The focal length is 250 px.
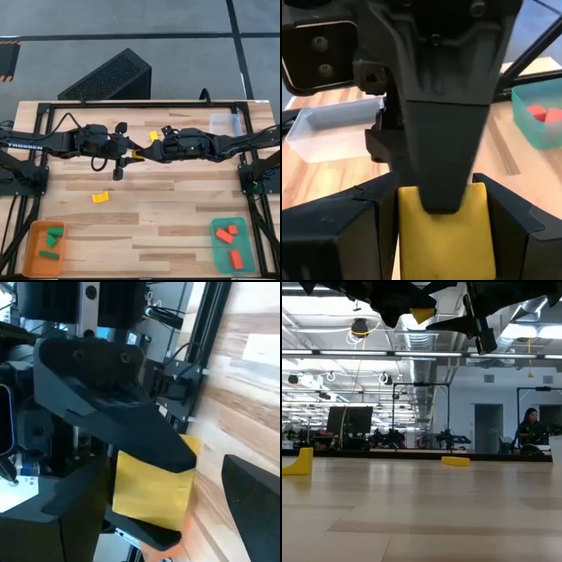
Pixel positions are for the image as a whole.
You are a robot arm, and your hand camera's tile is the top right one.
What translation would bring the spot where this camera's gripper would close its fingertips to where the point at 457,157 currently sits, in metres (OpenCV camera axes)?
(0.005, -0.015, -0.031)

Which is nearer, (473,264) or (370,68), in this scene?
(473,264)

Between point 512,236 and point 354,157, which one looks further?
point 354,157

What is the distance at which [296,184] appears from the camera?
0.466 m

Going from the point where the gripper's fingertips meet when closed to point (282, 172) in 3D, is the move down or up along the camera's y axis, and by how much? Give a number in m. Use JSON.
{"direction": "down", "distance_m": 0.045}

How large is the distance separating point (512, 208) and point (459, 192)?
16 mm

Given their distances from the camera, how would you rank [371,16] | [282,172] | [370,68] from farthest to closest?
[282,172] → [370,68] → [371,16]

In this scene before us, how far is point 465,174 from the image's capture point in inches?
3.04

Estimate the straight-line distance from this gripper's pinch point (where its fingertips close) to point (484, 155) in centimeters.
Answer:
37.3

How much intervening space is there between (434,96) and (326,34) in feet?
0.276

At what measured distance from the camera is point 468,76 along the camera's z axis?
8.6cm

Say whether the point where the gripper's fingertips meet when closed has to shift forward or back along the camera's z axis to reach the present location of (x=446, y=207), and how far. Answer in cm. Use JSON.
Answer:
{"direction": "back", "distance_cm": 3.4}

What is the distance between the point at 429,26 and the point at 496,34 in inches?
0.94

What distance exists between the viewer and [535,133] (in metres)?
0.447

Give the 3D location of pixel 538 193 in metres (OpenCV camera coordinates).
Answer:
(0.178, 0.083, 0.391)

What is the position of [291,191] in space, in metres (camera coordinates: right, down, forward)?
(-0.242, 0.096, 0.455)

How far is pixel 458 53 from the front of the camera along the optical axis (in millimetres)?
88

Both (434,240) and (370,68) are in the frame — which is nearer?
(434,240)

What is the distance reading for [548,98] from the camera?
52.4cm

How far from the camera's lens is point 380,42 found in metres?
0.094

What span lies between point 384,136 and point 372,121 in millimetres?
433

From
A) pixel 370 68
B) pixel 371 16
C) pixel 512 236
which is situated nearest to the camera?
pixel 512 236

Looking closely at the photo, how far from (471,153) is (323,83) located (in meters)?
0.109

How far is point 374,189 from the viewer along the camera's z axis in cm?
7.9

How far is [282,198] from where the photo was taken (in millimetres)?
445

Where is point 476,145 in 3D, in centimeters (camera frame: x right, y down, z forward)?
(1.7, 0.2, 8.0)

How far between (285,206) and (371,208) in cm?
44.1
